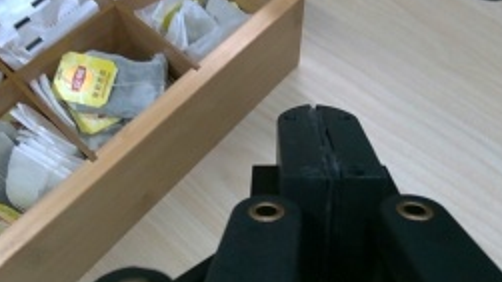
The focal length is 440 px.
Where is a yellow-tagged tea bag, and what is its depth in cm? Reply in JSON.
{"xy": [87, 75], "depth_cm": 24.4}
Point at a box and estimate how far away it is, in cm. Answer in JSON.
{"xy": [9, 279], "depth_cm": 19.4}
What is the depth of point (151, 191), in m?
0.26
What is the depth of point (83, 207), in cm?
20.8
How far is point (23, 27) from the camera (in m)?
0.25
